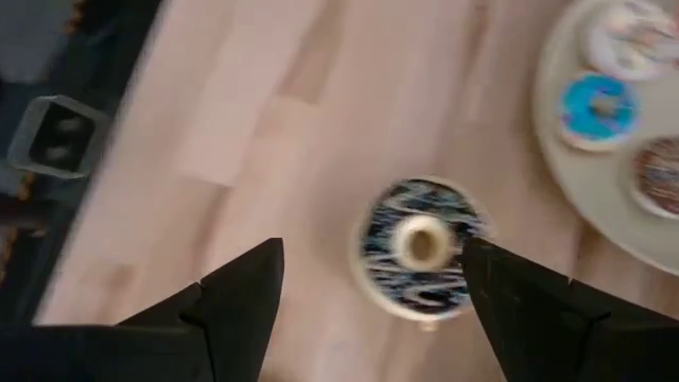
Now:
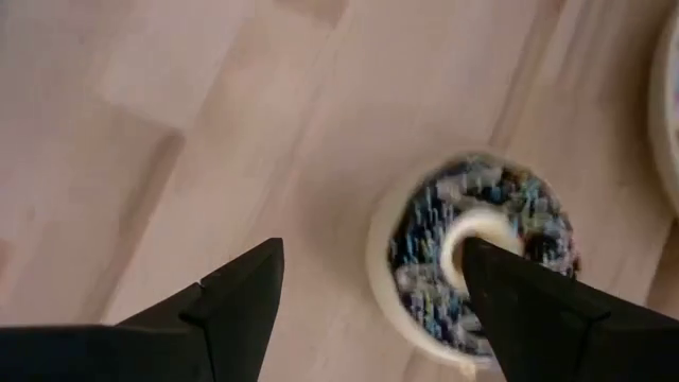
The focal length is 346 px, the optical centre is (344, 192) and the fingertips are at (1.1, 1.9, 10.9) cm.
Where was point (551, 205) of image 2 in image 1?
[468, 208]
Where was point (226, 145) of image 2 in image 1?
[256, 191]
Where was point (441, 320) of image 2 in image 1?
[397, 289]
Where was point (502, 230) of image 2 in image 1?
[437, 228]
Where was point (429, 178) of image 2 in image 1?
[382, 198]
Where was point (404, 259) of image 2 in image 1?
[371, 251]
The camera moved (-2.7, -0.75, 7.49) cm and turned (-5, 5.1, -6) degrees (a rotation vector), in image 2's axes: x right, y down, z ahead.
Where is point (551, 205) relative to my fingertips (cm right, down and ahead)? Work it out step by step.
Same point in image 1: (468, 208)
Lens distortion: small
With the camera's turn undone = (468, 208) rotated by (5, -5.1, 6) degrees = (433, 189)
Shift in x = 433 − 551 = -118 px
Pixels from centre = 433 − 344 = 89 px
Depth = (focal length × move right − pixels from centre × move ahead) ÷ shift = (346 × (-2.7) − 89 × 7.49) ÷ (-118) = (-934.2 − 666.61) ÷ (-118) = -1600.81 ÷ (-118) = 13.6 cm
Right of the camera = (x − centre x) × depth ÷ focal length = (551 − 344) × 13.6 ÷ 346 = 8.1 cm
Down from the camera = (y − centre y) × depth ÷ focal length = (205 − 192) × 13.6 ÷ 346 = 0.5 cm
From the fingertips = (right, down, depth) − fingertips = (8.1, 0.5, 13.6) − (1.1, 1.9, 10.9) = (7.0, -1.4, 2.7) cm
Between the fingers? no
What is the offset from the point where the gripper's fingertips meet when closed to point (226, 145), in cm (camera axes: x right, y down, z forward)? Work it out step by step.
Same point in image 1: (256, 191)
Lens distortion: small
With the camera's turn undone = (256, 191) rotated by (5, -5.1, 6) degrees = (224, 149)
Shift in y = 149 − 145 = 4 px, too small to triangulate
Depth ≈ 14.8 cm
Right of the camera = (x − centre x) × depth ÷ focal length = (226 − 344) × 14.8 ÷ 346 = -5.0 cm
Down from the camera = (y − centre y) × depth ÷ focal length = (145 − 192) × 14.8 ÷ 346 = -2.0 cm
From the fingertips = (right, down, depth) − fingertips = (-5.0, -2.0, 14.8) − (1.1, 1.9, 10.9) = (-6.1, -3.9, 3.9) cm
Between the fingers? no
